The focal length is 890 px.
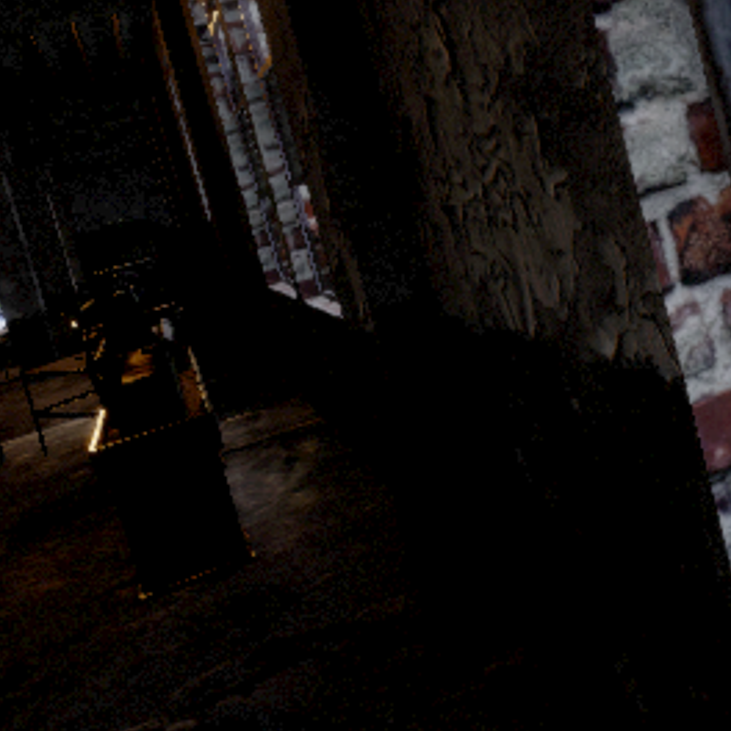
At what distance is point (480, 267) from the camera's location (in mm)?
2533

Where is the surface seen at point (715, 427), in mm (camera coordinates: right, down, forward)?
(669, 110, 1681)

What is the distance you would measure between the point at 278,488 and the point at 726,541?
427cm

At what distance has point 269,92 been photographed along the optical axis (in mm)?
5950

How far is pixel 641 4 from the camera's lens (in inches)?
60.1

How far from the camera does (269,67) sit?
552 cm

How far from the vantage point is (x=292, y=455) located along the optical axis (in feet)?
21.0

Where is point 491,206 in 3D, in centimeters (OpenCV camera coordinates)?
(34, -43, 230)

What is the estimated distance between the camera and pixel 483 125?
2.17 m

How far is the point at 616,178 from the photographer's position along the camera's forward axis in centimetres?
164

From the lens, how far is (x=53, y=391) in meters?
12.9

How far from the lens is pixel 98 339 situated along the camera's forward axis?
5.49 m

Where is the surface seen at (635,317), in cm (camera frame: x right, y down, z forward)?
(54, -10, 175)
